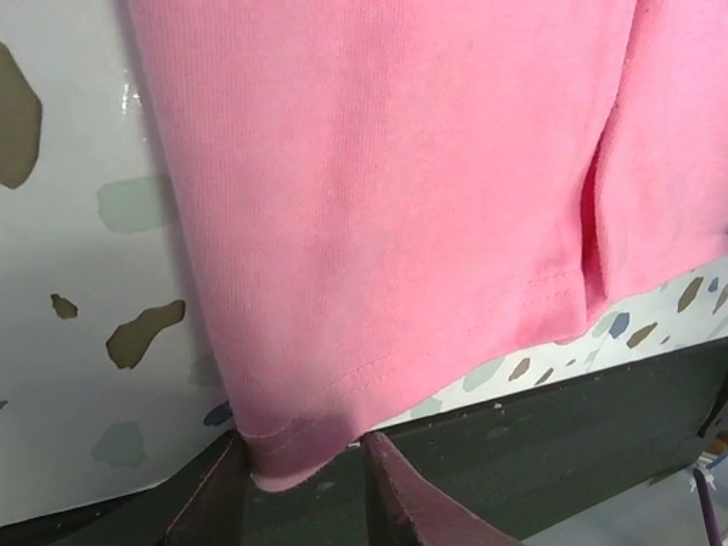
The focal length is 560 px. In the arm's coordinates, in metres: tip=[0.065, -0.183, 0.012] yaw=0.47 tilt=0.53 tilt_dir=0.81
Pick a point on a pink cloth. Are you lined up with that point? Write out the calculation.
Pink cloth: pixel (422, 185)
Spot straight below the gripper: (303, 440)
Error right in the image ≈ 0.032 m
Error up in the image ≈ 0.063 m
Image right, in the arm's axes = (cos(yaw), sin(yaw)) = (cos(0.47), sin(0.47)) = (0.892, 0.453)
Image up, in the arm's axes = (-sin(yaw), cos(yaw)) = (-0.453, 0.892)
Move = error right × image right + error up × image up = 0.032 × (0.892, 0.453) + 0.063 × (-0.453, 0.892) = (0.000, 0.071) m
Goal = tip + move = (0.065, -0.183) + (0.000, 0.071) = (0.065, -0.112) m
Distance to move = √(0.000² + 0.071²) = 0.071 m
Lined up (within 0.02 m)? 0.071 ≥ 0.02, so no
